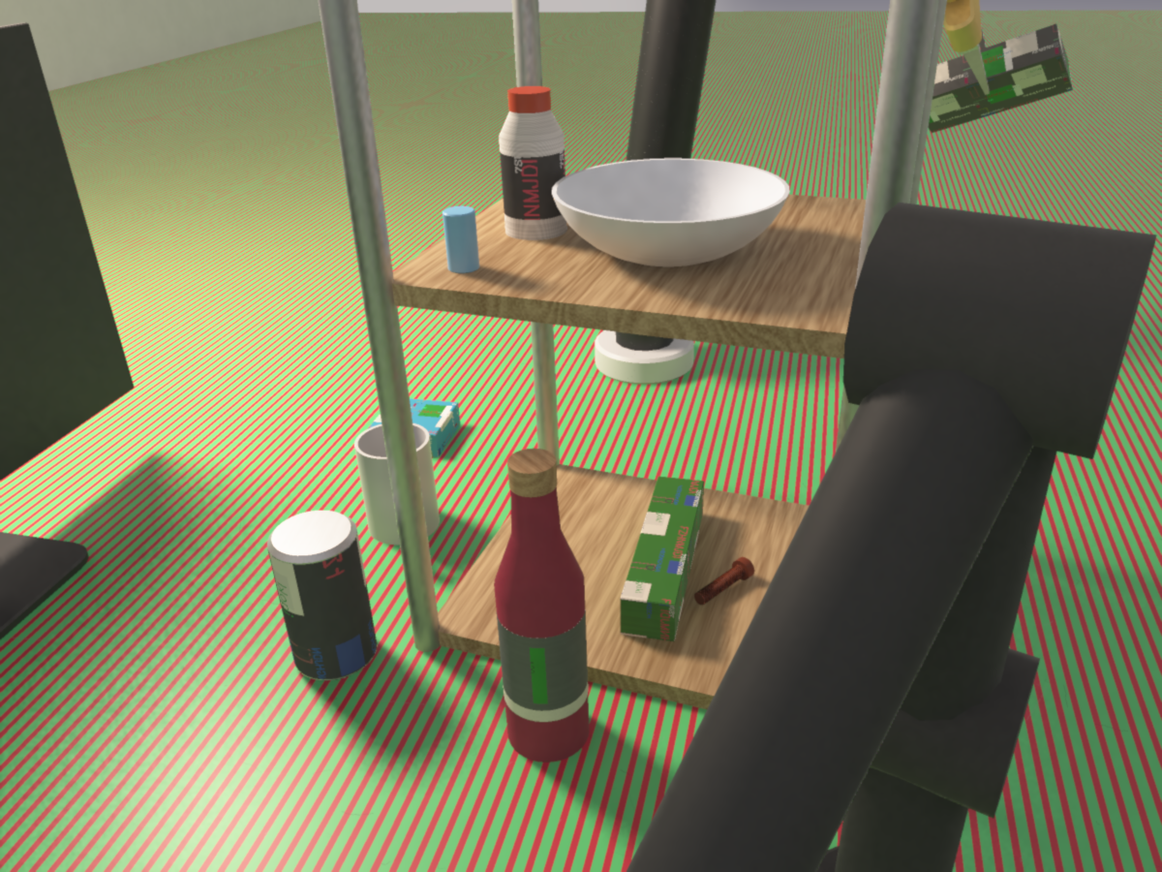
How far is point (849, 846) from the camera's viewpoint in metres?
0.492

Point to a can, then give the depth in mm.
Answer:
(323, 594), 705 mm

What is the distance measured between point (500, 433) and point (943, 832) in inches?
28.01

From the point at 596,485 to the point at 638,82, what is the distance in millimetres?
456

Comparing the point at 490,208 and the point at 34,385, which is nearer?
the point at 490,208

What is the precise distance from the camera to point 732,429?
108.0cm

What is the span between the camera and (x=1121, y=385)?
1.147 meters

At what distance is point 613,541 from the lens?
34.44 inches

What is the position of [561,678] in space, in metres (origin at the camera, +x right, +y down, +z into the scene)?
(-0.013, 0.162, 0.638)

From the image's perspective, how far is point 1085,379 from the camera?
286 mm

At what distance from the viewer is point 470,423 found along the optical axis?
110.9 cm

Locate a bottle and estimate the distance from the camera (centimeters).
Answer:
[541, 619], 60.9 centimeters

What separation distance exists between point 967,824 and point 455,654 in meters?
0.392

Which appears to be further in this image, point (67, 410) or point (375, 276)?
point (67, 410)

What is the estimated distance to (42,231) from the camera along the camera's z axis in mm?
902

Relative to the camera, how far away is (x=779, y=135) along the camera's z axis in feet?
7.707

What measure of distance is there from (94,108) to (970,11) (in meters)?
2.754

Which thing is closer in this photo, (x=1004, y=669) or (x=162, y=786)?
(x=1004, y=669)

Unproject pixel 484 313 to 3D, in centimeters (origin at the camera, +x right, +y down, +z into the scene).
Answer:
(-6.2, -7.9, 61.3)
